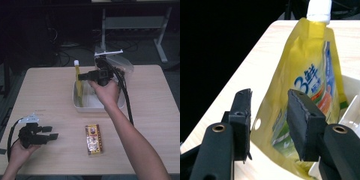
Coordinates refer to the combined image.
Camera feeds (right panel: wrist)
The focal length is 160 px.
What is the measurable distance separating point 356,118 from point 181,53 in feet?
3.012

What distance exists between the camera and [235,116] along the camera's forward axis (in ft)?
0.240

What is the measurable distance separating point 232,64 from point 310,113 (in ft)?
3.694

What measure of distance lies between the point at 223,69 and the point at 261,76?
2.417 ft

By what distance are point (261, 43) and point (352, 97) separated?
345 millimetres

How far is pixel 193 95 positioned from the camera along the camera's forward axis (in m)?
0.998

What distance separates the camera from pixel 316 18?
139 mm

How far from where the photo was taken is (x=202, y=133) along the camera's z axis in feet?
1.417

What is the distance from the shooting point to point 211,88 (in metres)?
1.080

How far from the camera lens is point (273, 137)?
135mm

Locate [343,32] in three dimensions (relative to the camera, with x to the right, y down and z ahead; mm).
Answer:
(166, -131, 390)

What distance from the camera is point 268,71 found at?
43.7 cm

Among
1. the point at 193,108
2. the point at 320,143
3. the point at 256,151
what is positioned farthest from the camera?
the point at 193,108

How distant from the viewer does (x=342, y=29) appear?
396 mm

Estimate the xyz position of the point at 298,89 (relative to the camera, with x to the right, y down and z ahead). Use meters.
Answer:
(0.026, 0.000, 0.151)

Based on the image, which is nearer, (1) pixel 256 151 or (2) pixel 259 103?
(1) pixel 256 151

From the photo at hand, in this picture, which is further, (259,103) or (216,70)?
(216,70)
